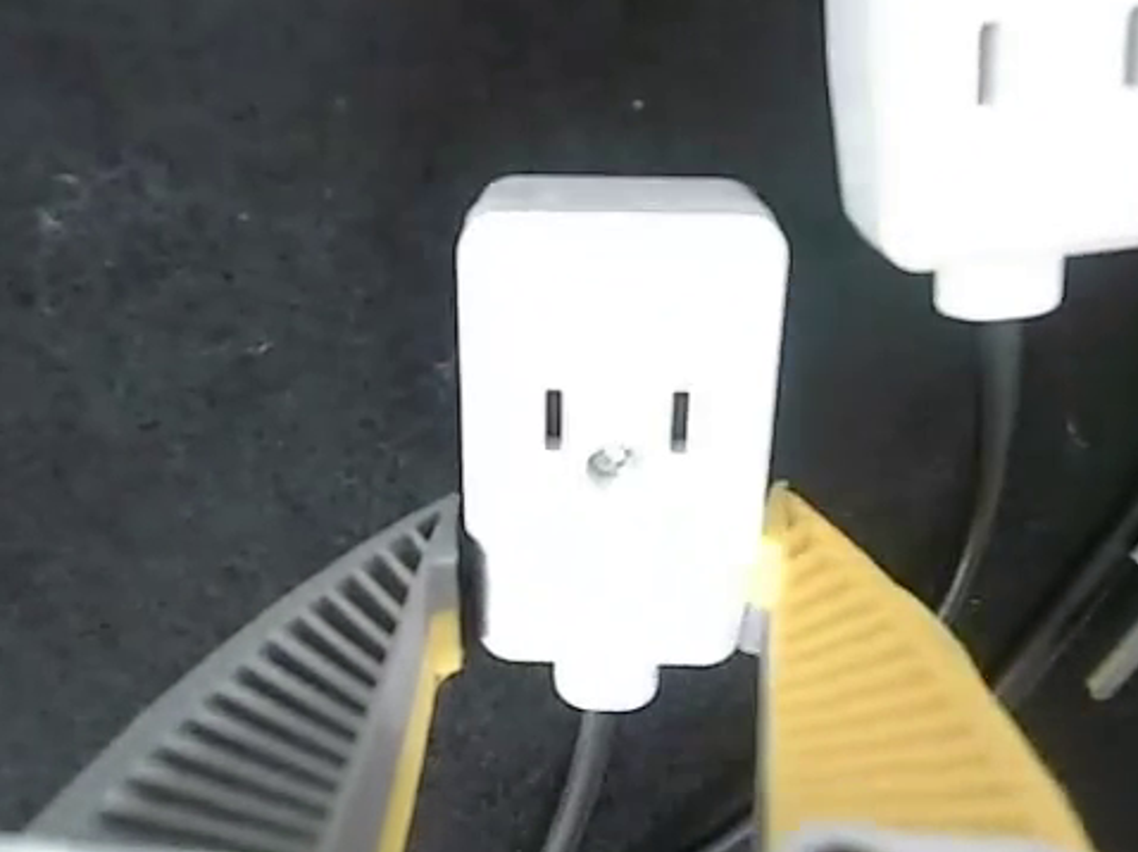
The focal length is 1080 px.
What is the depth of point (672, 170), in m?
0.103
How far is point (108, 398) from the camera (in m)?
0.114
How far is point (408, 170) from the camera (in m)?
0.104
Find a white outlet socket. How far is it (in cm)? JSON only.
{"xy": [622, 427], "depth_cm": 9.9}
